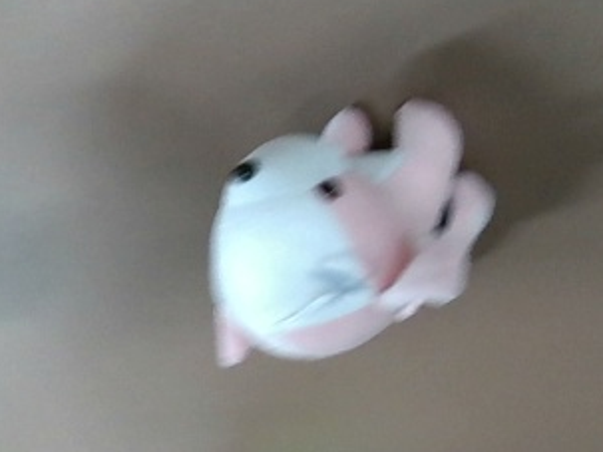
How wide do my fingers need to spread to hold the small pale pink-and-white plush puppy seen at (343, 235)?
4.1 in.
For this image, determine the depth of the small pale pink-and-white plush puppy seen at (343, 235).
14.2 in.
